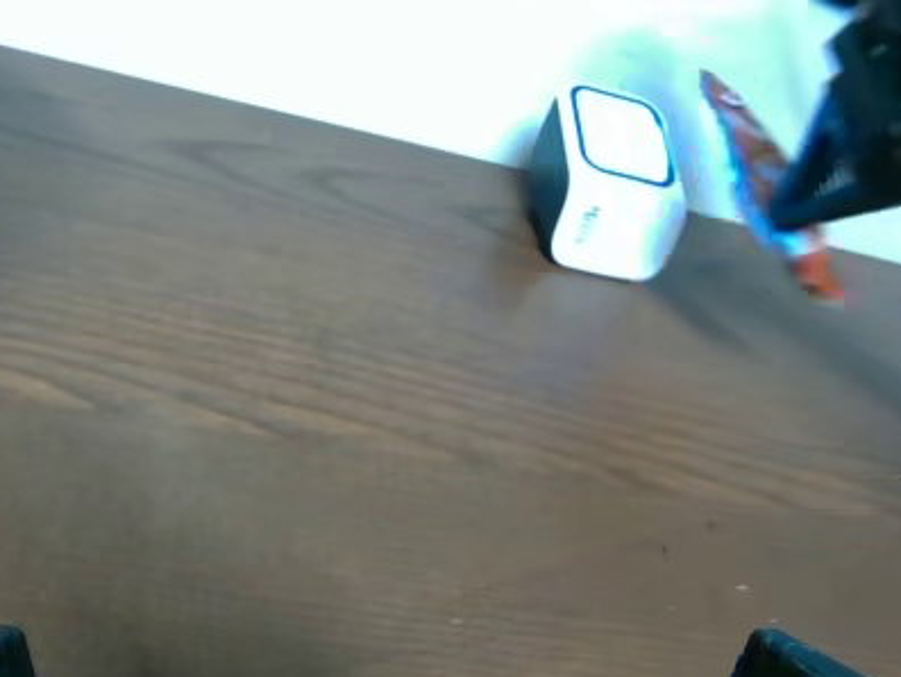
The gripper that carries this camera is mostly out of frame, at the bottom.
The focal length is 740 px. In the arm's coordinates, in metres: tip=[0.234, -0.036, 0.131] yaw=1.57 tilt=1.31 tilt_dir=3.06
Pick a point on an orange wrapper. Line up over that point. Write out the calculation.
Orange wrapper: pixel (754, 166)
Going straight down, the gripper lands: below the image
Gap right in the image ~ 0.234 m
Gap up in the image ~ 0.360 m
Image right, in the arm's axes = (cos(yaw), sin(yaw)) = (cos(1.57), sin(1.57)) = (0.001, 1.000)
Image up, in the arm's axes = (-sin(yaw), cos(yaw)) = (-1.000, 0.001)
Move = gap right * image right + gap up * image up = 0.234 * (0.001, 1.000) + 0.360 * (-1.000, 0.001) = (-0.360, 0.234) m
New position = tip + move = (0.234, -0.036) + (-0.360, 0.234) = (-0.126, 0.198) m
Length of the move = sqrt((-0.360)**2 + 0.234**2) = 0.429 m
Lined up before moving (within 0.02 m)? 0.429 >= 0.02, so no
